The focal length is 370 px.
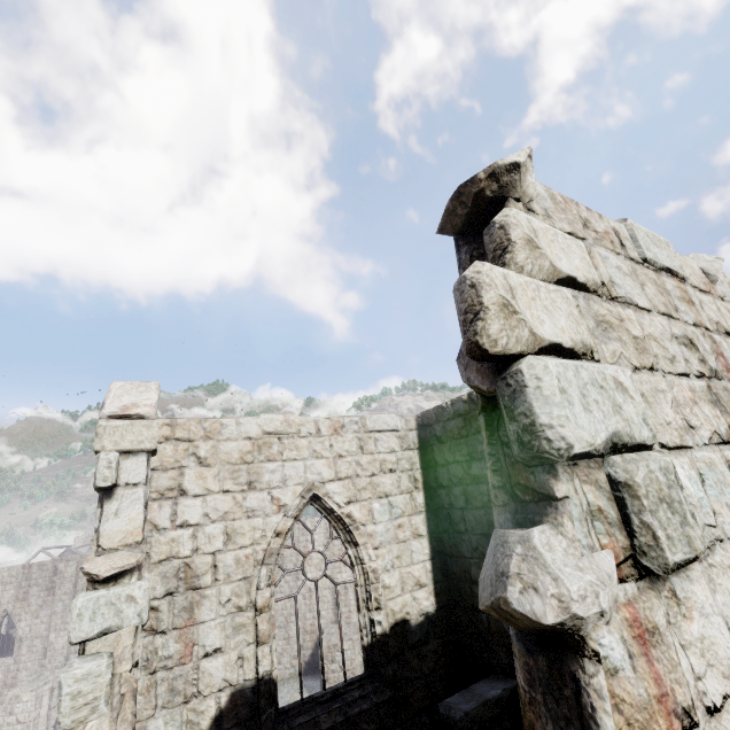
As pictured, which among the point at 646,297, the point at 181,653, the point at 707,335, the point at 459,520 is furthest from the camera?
the point at 459,520

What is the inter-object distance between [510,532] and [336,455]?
5.82 meters

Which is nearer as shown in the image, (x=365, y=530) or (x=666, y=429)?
(x=666, y=429)

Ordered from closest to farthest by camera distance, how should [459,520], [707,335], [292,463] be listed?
[707,335]
[292,463]
[459,520]

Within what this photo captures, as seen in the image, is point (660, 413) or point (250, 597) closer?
point (660, 413)

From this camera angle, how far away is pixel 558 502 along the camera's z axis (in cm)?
127

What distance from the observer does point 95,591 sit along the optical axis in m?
3.28

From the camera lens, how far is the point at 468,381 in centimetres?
168

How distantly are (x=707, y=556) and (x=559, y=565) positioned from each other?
0.95 m

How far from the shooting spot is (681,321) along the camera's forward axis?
2514 millimetres

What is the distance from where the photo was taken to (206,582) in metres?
5.22

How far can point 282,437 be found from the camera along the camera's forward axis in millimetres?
6558

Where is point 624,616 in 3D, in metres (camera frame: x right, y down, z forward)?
(0.82, 0.80, 1.16)

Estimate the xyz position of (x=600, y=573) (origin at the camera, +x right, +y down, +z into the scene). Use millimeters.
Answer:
(722, 639, 1125)

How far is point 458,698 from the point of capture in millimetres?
5424

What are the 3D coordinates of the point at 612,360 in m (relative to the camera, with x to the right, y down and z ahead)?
(1.20, -0.02, 1.78)

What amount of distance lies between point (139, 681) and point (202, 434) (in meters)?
3.10

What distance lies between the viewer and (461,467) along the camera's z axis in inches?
274

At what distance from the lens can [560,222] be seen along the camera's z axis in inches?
83.1

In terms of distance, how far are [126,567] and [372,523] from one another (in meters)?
4.25

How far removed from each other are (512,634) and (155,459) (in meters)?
5.50

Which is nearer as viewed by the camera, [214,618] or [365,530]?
[214,618]

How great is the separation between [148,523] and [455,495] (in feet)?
16.8
